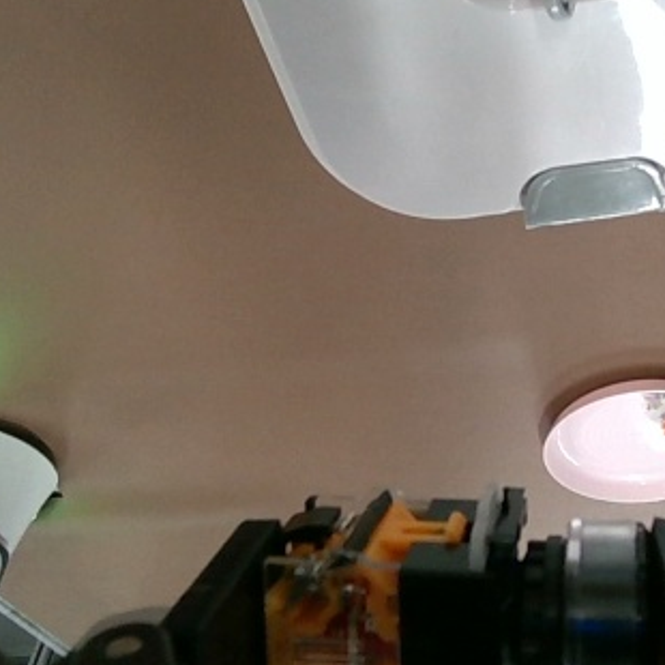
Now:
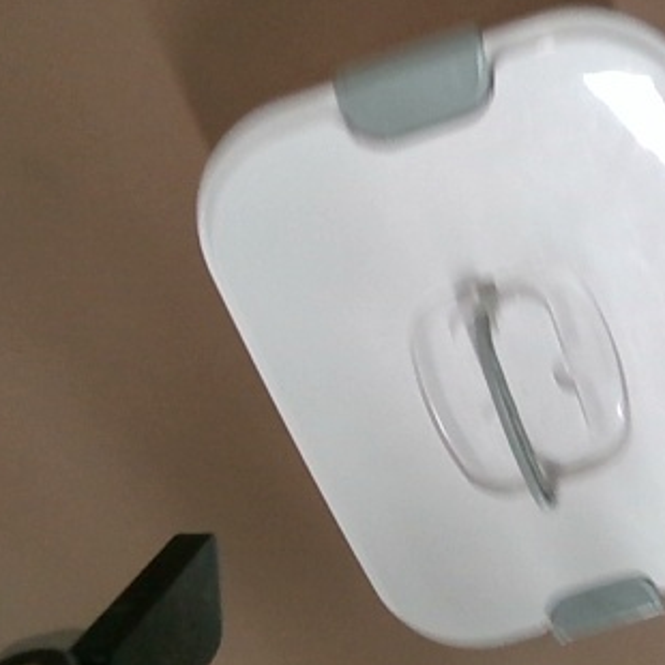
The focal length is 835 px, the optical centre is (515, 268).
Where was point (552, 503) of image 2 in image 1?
[561, 23]
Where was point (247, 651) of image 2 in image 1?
[149, 216]
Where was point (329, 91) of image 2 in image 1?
out of view
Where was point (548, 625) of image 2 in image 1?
[517, 208]
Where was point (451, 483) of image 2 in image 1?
out of view
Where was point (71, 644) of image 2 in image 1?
on the gripper
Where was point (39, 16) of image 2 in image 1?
out of view
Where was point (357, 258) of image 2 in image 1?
out of view
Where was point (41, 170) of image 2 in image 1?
out of view
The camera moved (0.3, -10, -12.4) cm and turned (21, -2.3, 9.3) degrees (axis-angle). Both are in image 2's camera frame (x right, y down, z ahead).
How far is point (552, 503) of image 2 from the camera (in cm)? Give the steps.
Same point in image 1: (561, 23)
Lens distortion: small
Without the rotation = (561, 23) rotated by (-21, 2.3, -9.3) degrees = (578, 328)
Disparity in y = 328 - 503 = -175 px
Pixels from centre = 328 - 268 = 60 px
Depth = (focal length * move down - pixels from centre * move ahead) / disparity = (835 * (-10) - 60 * (-12.4)) / (-175) = (-8350 - (-744)) / (-175) = -7606 / (-175) = 43.5 cm
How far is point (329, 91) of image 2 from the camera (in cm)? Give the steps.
Same point in image 1: out of view, so can't triangulate
Depth by eye: about 35.3 cm
